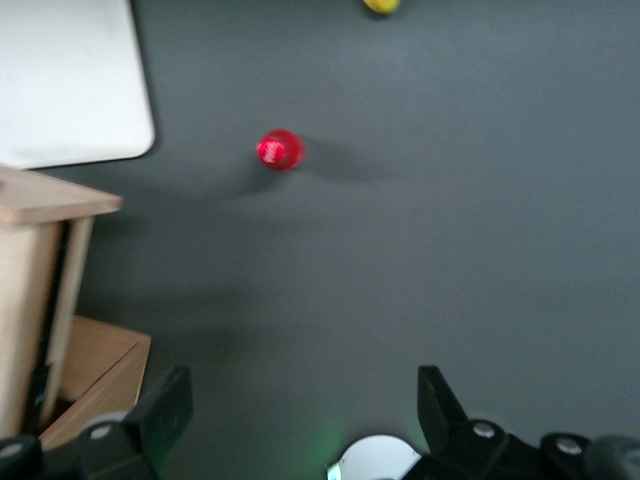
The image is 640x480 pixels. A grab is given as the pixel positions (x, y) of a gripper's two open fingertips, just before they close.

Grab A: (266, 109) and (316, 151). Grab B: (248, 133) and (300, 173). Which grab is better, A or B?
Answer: B

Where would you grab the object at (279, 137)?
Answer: [[272, 176], [287, 130]]

